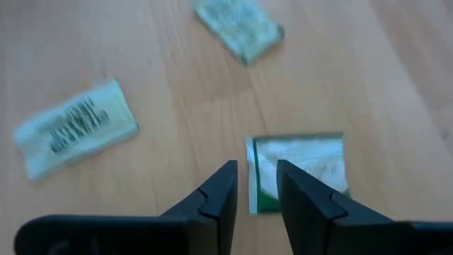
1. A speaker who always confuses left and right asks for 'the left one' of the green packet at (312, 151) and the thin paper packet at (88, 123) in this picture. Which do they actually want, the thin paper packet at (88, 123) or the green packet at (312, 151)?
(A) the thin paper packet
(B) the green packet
B
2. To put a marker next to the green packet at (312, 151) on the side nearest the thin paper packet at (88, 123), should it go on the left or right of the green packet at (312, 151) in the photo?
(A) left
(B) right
A
